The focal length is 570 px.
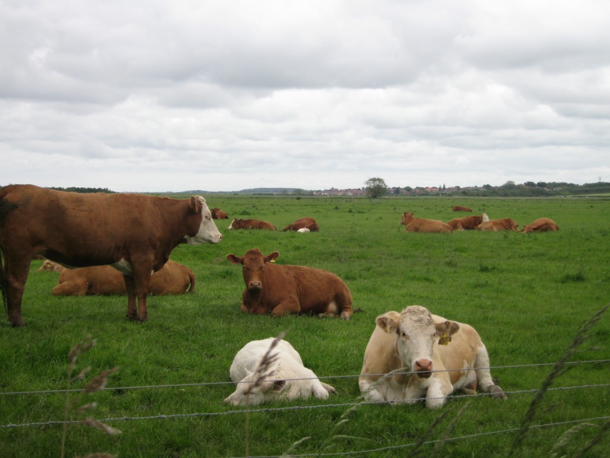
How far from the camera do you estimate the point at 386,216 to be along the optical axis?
131ft

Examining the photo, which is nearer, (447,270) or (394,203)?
(447,270)

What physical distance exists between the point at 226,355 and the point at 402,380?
8.62ft

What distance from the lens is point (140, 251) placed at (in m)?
9.72

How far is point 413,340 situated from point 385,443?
1.18 meters

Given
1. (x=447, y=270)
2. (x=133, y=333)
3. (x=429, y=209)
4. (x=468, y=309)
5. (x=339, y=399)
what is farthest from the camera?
(x=429, y=209)

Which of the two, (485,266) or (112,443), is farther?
(485,266)

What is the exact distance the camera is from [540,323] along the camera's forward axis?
10.6 m

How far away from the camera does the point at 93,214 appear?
9219 millimetres

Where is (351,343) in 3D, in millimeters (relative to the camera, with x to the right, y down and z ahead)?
(724, 1767, 8773)

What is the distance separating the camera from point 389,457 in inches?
195

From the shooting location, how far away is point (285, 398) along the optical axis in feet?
19.9

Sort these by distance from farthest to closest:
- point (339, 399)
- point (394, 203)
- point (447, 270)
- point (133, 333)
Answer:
point (394, 203) → point (447, 270) → point (133, 333) → point (339, 399)

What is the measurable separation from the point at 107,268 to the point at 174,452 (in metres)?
8.12

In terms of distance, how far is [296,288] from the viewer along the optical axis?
11391 mm

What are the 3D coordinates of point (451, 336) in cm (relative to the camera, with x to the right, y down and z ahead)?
(166, 121, 643)

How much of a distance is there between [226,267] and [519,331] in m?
9.51

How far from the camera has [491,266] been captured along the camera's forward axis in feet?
57.5

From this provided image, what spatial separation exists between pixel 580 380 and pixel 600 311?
592cm

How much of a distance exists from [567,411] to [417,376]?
1.71 m

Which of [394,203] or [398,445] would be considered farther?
[394,203]

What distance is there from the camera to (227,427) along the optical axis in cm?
529

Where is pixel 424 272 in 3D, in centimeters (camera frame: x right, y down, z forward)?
(350, 127, 1661)
